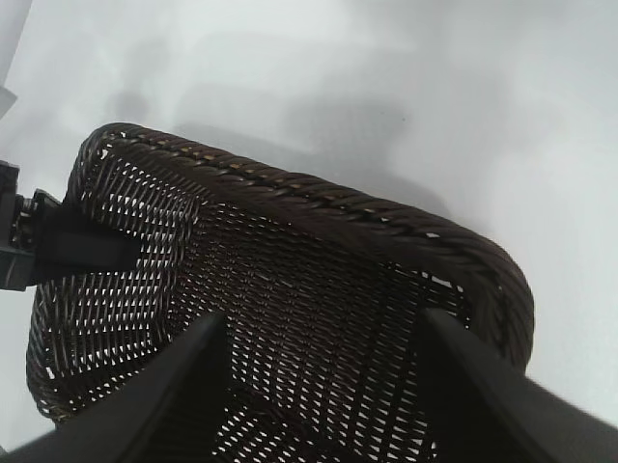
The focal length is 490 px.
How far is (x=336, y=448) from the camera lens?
32.4 centimetres

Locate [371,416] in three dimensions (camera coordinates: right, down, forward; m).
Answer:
(0.038, 0.126, 0.319)

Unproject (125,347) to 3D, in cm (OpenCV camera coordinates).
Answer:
(-14.0, 9.5, 37.3)

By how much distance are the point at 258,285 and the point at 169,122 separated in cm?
19.3

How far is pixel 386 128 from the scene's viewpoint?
36.6 cm

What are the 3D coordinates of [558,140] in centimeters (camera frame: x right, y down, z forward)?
(15.3, -5.0, 31.0)

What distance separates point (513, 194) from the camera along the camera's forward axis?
1.035ft

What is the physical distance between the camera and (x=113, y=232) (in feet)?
1.138

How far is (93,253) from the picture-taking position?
328mm

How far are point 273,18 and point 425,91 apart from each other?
164 millimetres

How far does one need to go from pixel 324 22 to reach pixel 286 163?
123 mm

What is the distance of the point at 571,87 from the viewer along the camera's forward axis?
31.4cm

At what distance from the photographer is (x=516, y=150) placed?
32.1 centimetres

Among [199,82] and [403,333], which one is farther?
[199,82]

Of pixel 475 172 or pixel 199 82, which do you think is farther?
pixel 199 82

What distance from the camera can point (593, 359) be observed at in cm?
27.7

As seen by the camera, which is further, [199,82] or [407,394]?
[199,82]

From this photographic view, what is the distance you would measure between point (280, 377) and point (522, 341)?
18.9cm

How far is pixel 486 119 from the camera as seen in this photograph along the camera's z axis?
334mm

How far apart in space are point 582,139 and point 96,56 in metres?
0.483

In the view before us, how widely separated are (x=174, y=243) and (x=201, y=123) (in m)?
0.120
